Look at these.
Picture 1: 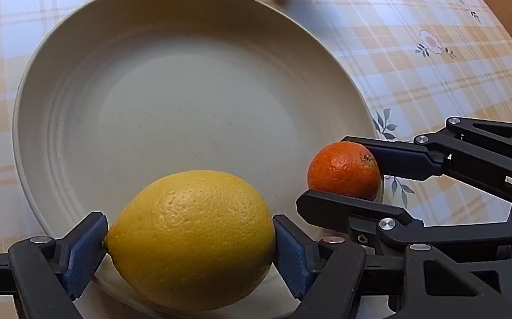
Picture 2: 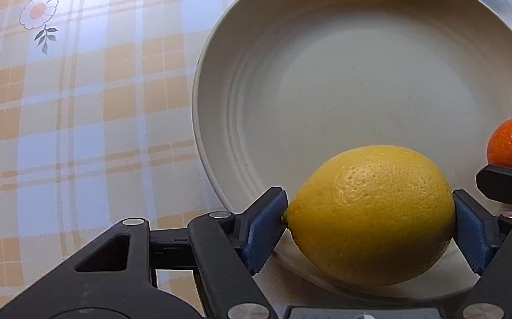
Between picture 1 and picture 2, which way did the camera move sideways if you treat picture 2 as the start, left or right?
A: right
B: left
A: right

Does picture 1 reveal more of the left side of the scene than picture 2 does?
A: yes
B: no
B: no

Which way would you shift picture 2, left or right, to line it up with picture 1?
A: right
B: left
B: left

